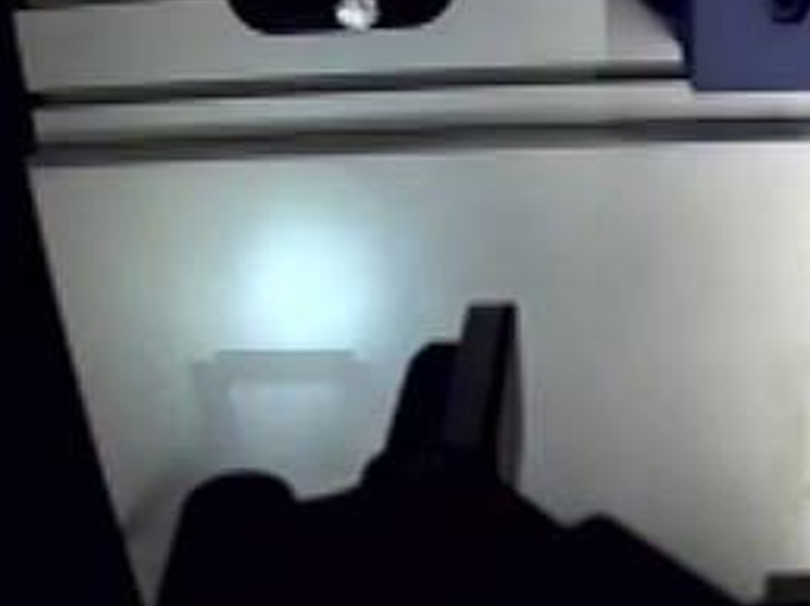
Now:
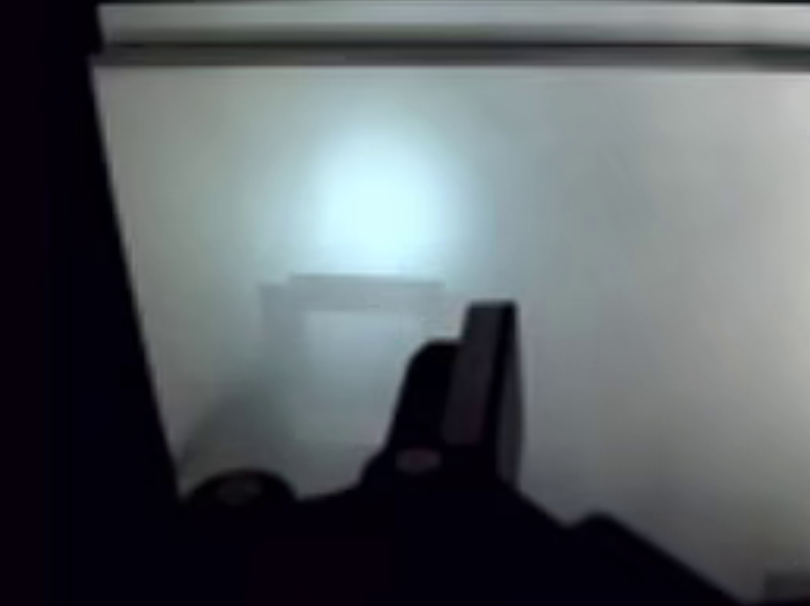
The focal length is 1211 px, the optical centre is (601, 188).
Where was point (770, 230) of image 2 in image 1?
[651, 290]
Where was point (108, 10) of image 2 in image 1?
[40, 116]
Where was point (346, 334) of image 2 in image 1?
[272, 404]
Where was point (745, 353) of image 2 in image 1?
[638, 405]
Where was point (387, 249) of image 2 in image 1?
[304, 324]
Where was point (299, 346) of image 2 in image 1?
[230, 418]
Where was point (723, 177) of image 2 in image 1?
[603, 243]
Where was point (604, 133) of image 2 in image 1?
[491, 209]
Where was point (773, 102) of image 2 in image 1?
[644, 172]
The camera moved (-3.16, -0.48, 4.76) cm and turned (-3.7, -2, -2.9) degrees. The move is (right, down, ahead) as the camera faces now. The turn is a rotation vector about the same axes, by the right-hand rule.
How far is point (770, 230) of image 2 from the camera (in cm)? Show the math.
In image 1: (651, 290)
Lens distortion: small
Corrected for the turn = (651, 290) rotated by (3.7, 2, 2.9) degrees = (690, 215)
Shift in x = 690 - 770 = -80 px
Pixels from centre = 690 - 601 = 89 px
Depth = (focal length * move right - pixels from centre * move ahead) / shift = (1211 * (-3.16) - 89 * 4.76) / (-80) = (-3826.76 - 423.64) / (-80) = -4250.4 / (-80) = 53.1 cm
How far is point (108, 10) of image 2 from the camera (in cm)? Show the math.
In image 1: (40, 116)
Lens distortion: too large to triangulate
Estimated depth: about 50.2 cm
